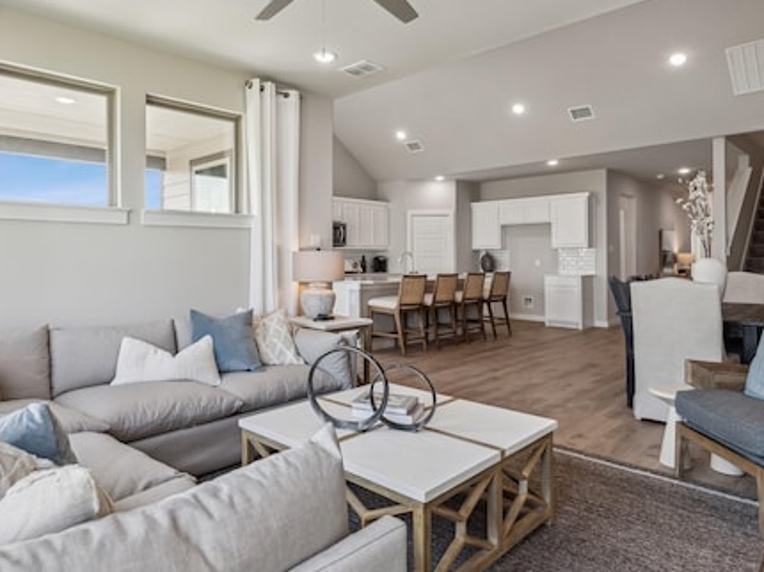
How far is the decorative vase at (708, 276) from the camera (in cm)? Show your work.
Edges: (719, 260), (720, 300)
Actual size ≈ 28.1 cm
Size in the image = √((720 - 719)² + (300 - 260)²) = 40 px
Focal length ≈ 520 px
Distance = focal length × actual size / size in the image = 520 × 28.1 / 40 = 365.3 cm
